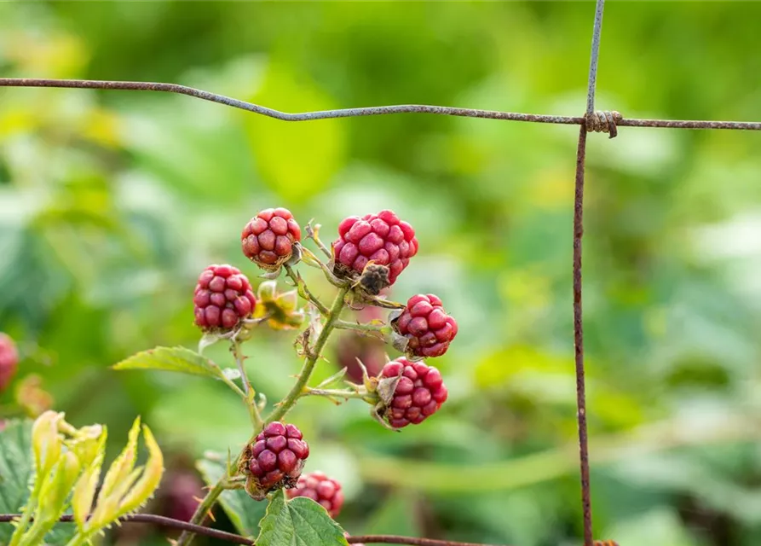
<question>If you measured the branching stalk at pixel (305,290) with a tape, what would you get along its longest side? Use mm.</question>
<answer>~13 mm</answer>
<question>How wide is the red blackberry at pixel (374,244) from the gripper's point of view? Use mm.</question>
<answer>~16 mm</answer>
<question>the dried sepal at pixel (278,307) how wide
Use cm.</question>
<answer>~0.9 cm</answer>
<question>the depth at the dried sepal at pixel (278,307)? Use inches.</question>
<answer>~12.0 in</answer>
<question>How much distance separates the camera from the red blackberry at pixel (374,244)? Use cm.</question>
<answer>~27.7 cm</answer>
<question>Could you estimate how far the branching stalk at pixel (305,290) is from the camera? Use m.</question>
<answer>~0.284 m</answer>
